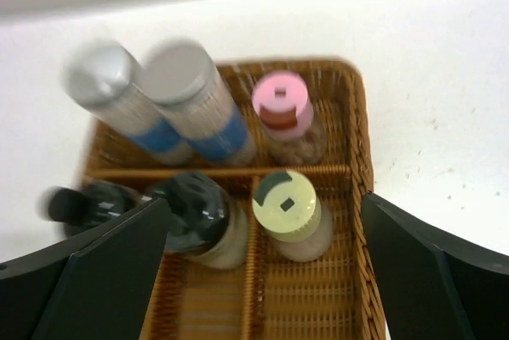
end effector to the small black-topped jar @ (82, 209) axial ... 0.05 m.
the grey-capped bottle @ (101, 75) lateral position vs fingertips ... 0.13 m to the left.
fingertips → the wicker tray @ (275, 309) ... 0.20 m.
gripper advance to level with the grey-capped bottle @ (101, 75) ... 0.14 m.
